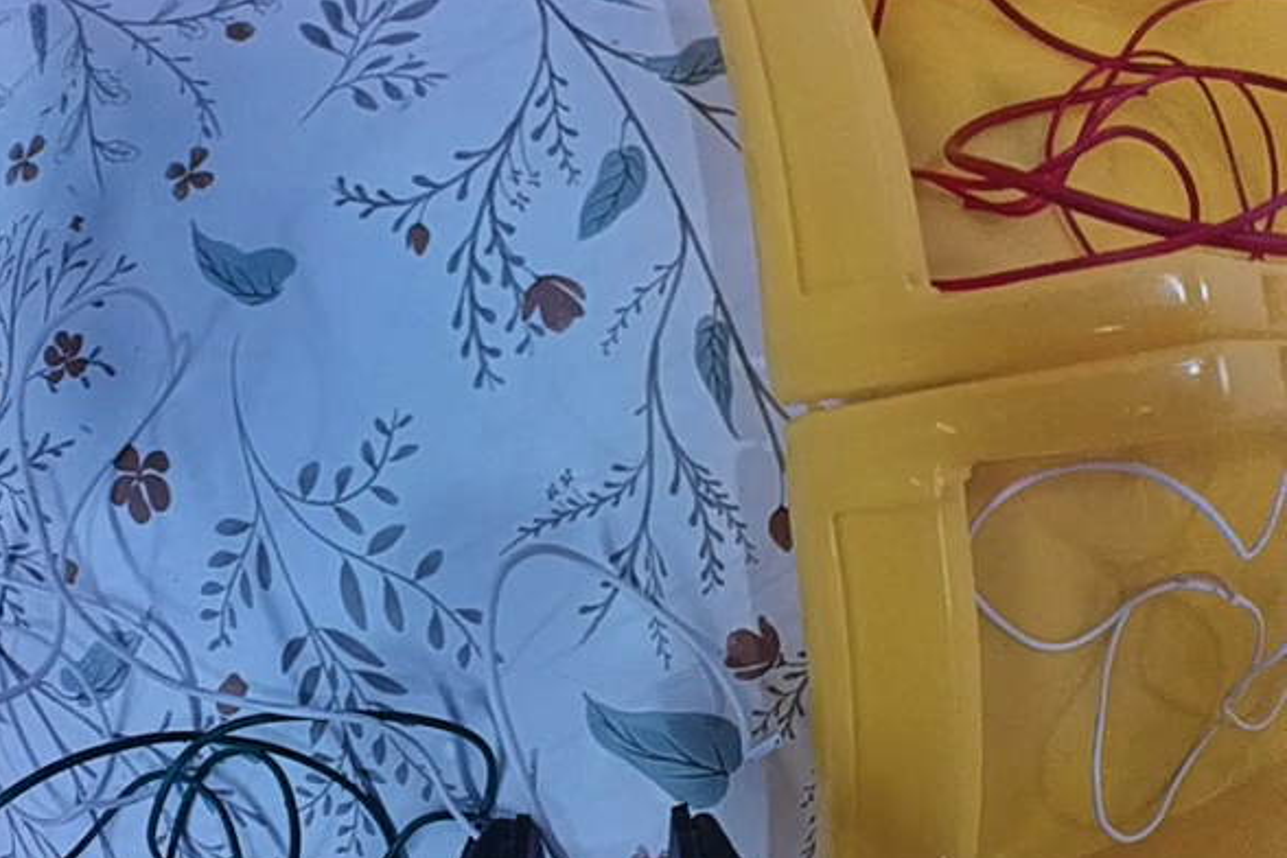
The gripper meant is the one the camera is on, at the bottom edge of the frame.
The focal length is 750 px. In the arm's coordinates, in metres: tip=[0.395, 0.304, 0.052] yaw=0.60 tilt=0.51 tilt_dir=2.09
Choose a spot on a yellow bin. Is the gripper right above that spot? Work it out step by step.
Yellow bin: pixel (1134, 441)
Going straight down, the gripper lands at: (588, 750)
Gap right in the image ≈ 0.064 m
Gap up in the image ≈ 0.052 m
Image right, in the arm's axes = (cos(yaw), sin(yaw)) = (cos(0.60), sin(0.60)) = (0.825, 0.565)
Image up, in the arm's axes = (-sin(yaw), cos(yaw)) = (-0.565, 0.825)
Move = gap right * image right + gap up * image up = 0.064 * (0.825, 0.565) + 0.052 * (-0.565, 0.825) = (0.023, 0.079) m
Goal = tip + move = (0.395, 0.304) + (0.023, 0.079) = (0.418, 0.383) m
Distance to move = sqrt(0.023^2 + 0.079^2) = 0.082 m
Lined up (within 0.02 m)? 0.082 >= 0.02, so no
